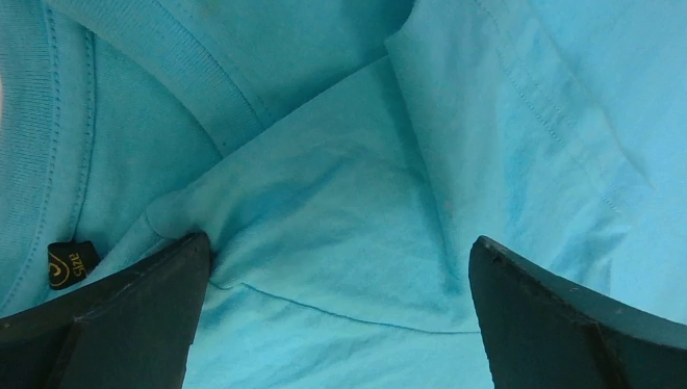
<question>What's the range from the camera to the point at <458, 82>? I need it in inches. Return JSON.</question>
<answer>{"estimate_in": 5.8}</answer>
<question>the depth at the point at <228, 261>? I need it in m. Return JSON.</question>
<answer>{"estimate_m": 0.146}</answer>
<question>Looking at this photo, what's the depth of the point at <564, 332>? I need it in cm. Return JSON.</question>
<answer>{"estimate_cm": 8.7}</answer>
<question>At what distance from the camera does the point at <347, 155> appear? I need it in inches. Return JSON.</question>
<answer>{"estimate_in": 5.9}</answer>
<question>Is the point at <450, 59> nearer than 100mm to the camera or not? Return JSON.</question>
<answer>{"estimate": false}</answer>
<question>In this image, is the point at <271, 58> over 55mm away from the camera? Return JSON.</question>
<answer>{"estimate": true}</answer>
